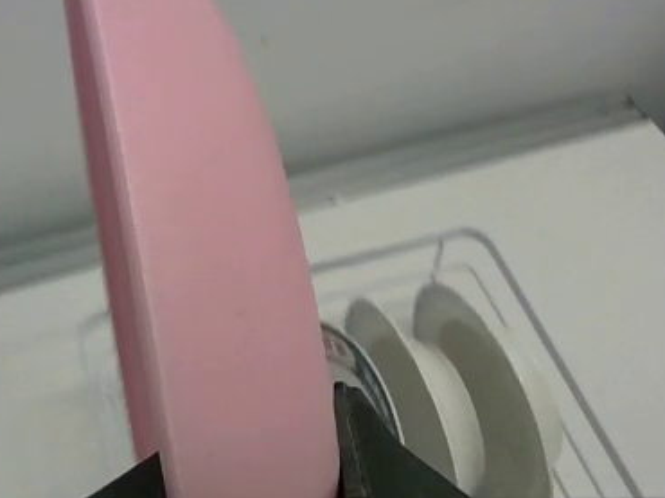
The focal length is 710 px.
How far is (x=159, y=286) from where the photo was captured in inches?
3.26

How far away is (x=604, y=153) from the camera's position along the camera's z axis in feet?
2.596

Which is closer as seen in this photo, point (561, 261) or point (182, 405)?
point (182, 405)

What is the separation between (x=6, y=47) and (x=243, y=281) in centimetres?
49.0

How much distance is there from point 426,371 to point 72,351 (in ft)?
1.019

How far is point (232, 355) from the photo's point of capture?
8.5 centimetres

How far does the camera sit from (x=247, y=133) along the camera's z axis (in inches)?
3.92

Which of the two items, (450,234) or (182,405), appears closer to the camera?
(182,405)

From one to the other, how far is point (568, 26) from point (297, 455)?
761 millimetres

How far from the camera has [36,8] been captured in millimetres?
493

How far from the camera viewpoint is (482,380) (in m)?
0.419

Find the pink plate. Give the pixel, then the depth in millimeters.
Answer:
(191, 313), 84 millimeters

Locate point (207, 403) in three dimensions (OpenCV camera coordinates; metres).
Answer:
(-0.015, 0.018, 0.081)

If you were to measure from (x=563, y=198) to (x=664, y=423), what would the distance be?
0.256 m

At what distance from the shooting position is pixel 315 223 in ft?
2.231

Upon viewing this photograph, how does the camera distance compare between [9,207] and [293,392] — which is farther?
[9,207]

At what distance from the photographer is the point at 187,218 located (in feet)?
0.289

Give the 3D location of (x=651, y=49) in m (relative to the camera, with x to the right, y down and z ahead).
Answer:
(0.377, -0.234, 0.856)
